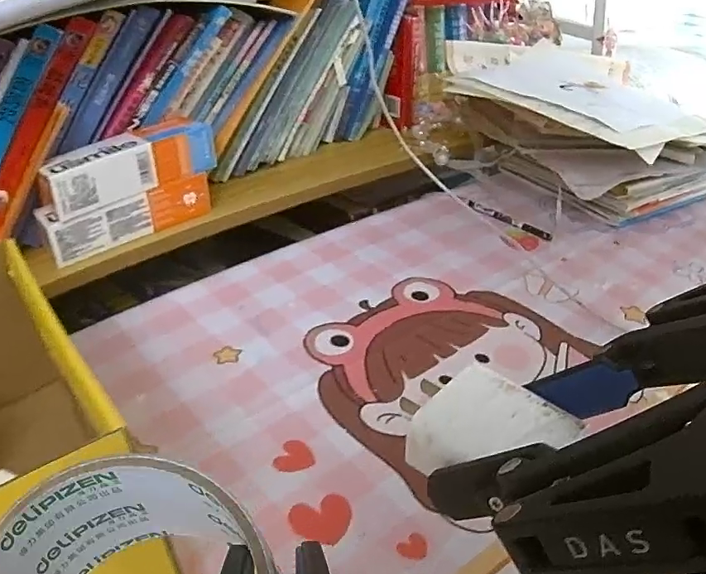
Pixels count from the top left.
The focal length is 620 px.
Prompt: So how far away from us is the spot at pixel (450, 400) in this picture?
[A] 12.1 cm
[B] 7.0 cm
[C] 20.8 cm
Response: C

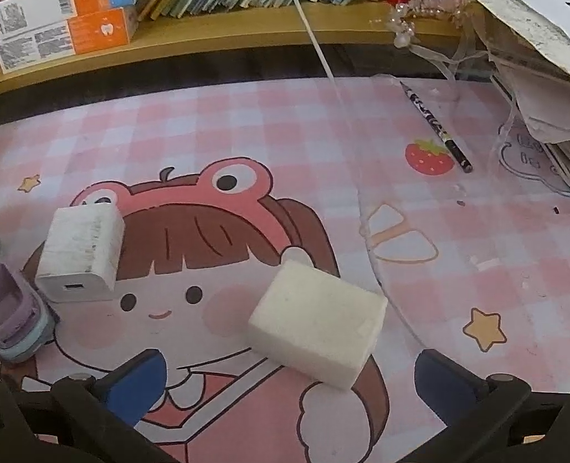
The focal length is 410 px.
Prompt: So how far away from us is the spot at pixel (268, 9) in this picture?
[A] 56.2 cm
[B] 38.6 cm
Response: B

